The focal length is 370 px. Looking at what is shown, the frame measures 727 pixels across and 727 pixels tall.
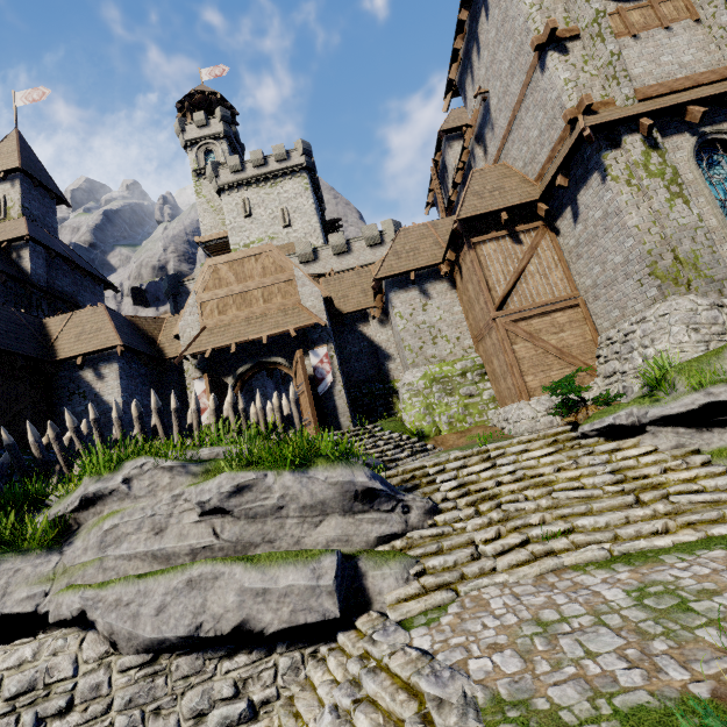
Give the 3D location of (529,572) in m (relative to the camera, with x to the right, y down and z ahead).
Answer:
(2.89, 3.64, 6.45)

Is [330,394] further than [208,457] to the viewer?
Yes

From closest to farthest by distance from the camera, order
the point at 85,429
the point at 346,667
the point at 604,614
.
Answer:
1. the point at 604,614
2. the point at 346,667
3. the point at 85,429

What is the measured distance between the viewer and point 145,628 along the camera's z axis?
5858 mm

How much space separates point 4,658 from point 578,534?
10.1m

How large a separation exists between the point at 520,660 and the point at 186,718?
5.42 metres

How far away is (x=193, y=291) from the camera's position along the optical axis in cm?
1657

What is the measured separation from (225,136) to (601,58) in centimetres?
4608

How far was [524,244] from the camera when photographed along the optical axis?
13.0 metres

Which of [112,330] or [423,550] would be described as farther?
[112,330]

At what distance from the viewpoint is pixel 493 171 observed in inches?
593

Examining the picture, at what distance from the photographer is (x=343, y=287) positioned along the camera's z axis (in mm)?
20204

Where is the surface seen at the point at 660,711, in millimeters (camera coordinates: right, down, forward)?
(2554, 2991, 3188)

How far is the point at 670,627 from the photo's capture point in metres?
4.20

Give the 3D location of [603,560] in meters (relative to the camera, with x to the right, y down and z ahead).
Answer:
(4.15, 3.40, 6.42)

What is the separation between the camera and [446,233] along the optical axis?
17.3 m

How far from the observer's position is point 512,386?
12.5 meters

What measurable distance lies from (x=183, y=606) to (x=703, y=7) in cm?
1984

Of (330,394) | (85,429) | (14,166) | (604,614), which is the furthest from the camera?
(14,166)

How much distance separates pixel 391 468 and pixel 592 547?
17.2 feet

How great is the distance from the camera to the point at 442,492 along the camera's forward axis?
8.73 metres

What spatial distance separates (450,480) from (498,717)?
5.76 metres

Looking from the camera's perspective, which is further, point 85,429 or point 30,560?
point 85,429
